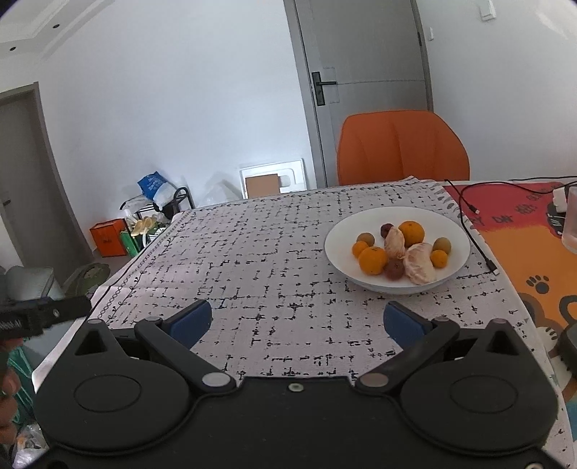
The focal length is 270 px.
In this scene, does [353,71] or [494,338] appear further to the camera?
[353,71]

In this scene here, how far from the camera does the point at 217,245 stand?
0.503 meters

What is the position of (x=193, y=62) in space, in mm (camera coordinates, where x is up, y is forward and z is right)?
(1256, 1525, -740)

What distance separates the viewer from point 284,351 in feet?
0.892

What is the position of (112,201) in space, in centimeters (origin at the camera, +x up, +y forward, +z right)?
(35.0, 214.3, -177.4)

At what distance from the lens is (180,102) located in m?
1.686

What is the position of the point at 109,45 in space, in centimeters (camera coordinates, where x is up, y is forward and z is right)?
(161.4, 138.9, -157.0)

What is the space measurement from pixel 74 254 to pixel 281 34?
2.813m

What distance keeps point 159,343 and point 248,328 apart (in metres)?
0.256

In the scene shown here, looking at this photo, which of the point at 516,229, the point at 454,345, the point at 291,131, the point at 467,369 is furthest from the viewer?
the point at 291,131

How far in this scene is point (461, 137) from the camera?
1.246 m

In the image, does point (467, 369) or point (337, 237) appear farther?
point (337, 237)

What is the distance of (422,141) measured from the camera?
826mm

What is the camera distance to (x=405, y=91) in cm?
151.5

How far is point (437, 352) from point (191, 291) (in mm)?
391

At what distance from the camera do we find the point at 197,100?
167.8cm

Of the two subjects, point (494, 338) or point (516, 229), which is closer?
point (494, 338)

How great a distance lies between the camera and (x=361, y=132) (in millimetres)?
827

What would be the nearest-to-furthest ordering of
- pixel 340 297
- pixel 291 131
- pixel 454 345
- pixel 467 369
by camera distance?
pixel 467 369
pixel 454 345
pixel 340 297
pixel 291 131

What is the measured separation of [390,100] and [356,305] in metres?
1.702

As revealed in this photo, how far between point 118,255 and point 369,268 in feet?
8.833

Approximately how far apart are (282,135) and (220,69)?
0.666 metres

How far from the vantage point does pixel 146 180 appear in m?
1.835
